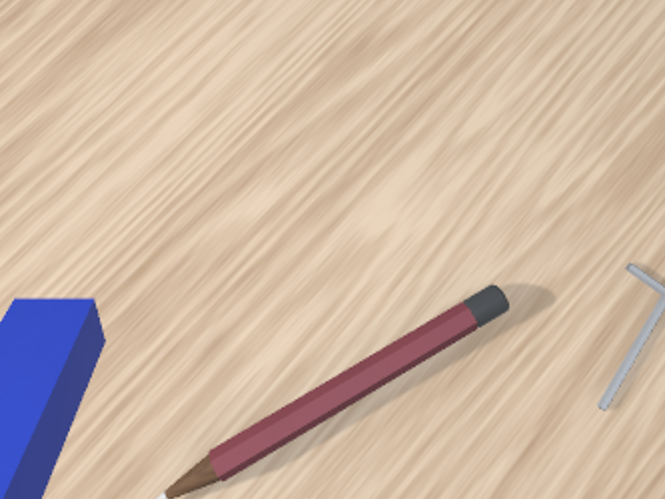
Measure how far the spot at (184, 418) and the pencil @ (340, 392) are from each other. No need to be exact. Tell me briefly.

approx 2 in

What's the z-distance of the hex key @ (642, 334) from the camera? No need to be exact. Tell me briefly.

9 in from the camera.

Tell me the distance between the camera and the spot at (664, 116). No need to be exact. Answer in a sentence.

I'd estimate 10 in.

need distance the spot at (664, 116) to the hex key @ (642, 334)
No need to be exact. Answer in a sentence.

It's about 3 in.

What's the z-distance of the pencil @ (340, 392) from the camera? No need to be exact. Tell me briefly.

Approximately 9 in.

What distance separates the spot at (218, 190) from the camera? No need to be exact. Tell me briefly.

Somewhere near 9 in.

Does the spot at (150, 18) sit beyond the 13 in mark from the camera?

No.

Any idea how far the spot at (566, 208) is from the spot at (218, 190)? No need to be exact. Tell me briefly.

Estimated: 5 in.

